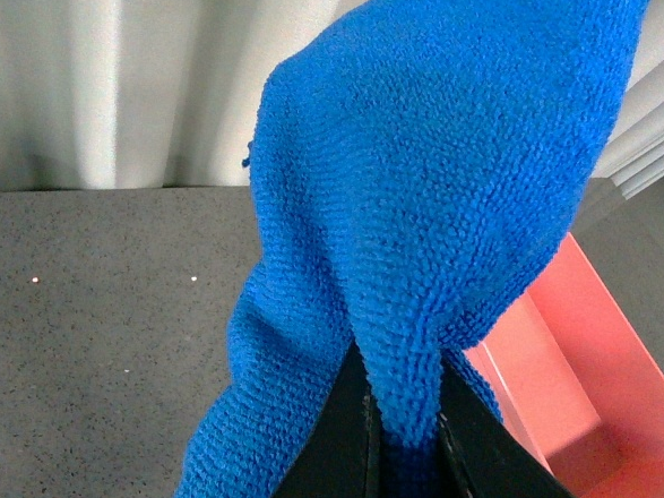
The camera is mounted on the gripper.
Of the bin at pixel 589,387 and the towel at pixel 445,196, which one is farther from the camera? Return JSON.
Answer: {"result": "bin"}
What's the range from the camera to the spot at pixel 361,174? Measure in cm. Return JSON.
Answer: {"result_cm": 10.0}
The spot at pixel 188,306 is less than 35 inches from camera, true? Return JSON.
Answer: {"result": true}
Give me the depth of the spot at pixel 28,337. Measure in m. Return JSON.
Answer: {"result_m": 0.386}
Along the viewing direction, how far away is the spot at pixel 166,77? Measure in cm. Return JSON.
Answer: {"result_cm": 40.3}
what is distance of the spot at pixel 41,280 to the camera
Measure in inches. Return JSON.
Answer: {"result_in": 16.4}
